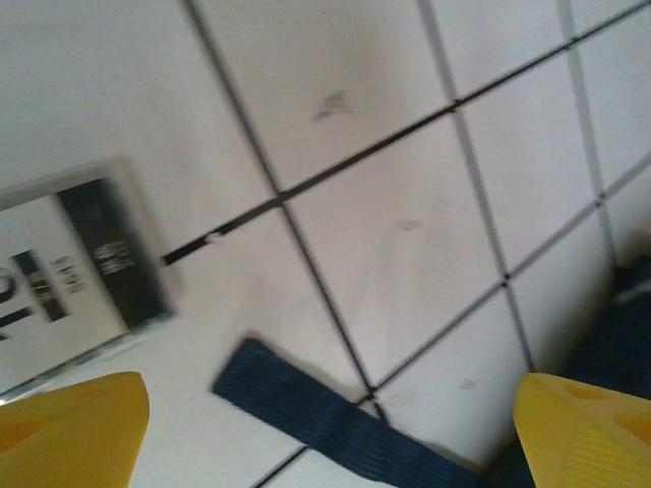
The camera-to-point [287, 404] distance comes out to 6 in.
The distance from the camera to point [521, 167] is 9 in.
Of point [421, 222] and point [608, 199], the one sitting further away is point [608, 199].
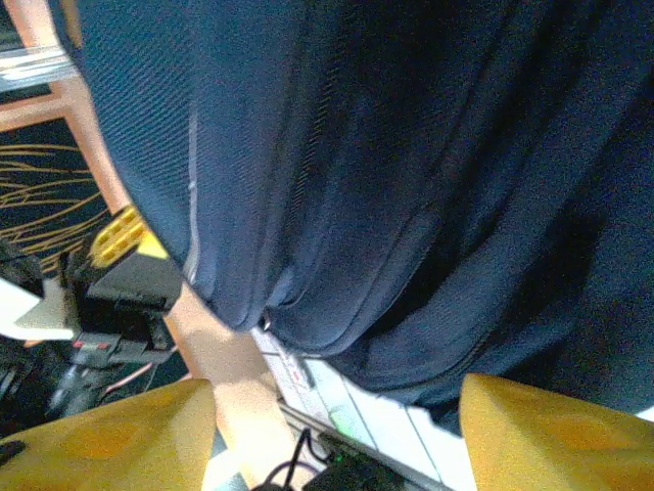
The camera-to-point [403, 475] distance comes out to 14 in.
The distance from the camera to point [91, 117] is 29 in.
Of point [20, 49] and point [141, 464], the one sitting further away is point [20, 49].
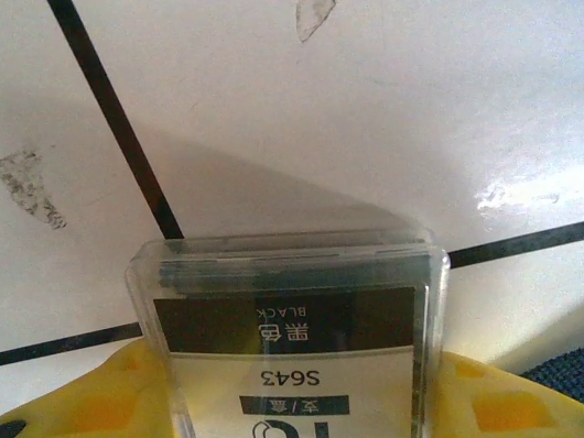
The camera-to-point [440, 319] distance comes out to 3 in.
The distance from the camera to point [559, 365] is 4 in.
